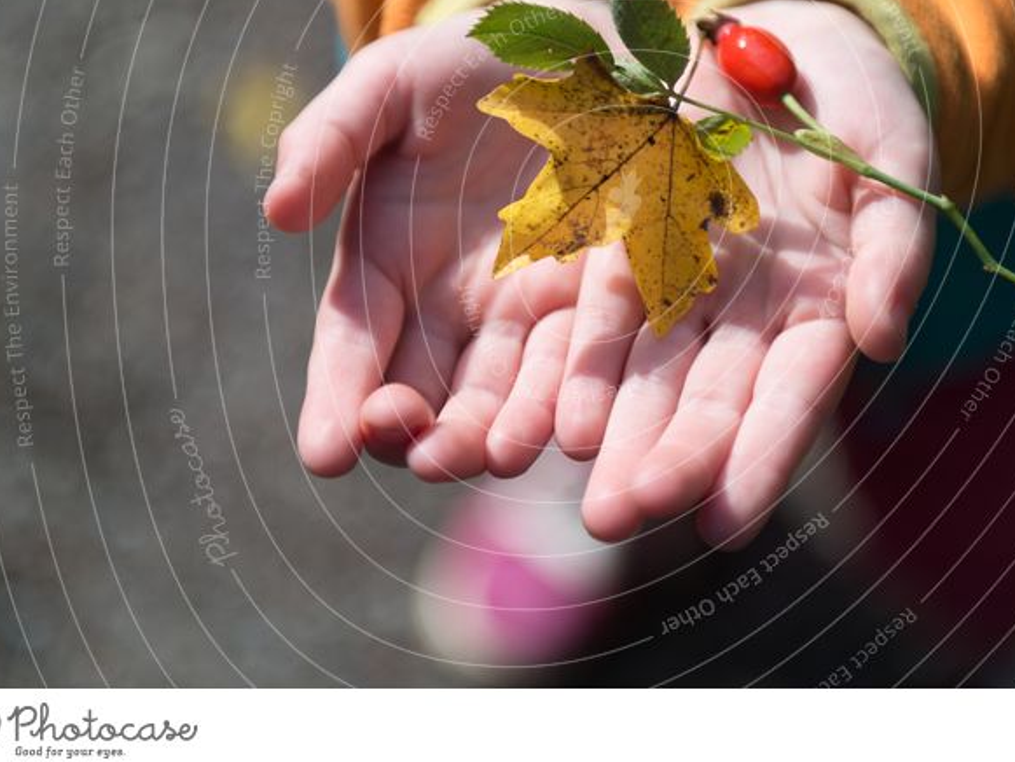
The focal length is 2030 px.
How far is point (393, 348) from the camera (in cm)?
75.1
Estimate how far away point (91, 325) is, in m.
1.036
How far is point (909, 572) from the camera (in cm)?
96.6
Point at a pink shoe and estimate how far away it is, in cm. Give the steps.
Location: (516, 574)
Endpoints: (456, 663), (589, 467)
Size in pixels = sqrt((589 - 456)^2 + (663 - 467)^2) = 237 px
True size: about 11.0 cm
Distance from the camera = focal length * true size / size in pixels = 2030 * 11.0 / 237 = 94.2 cm
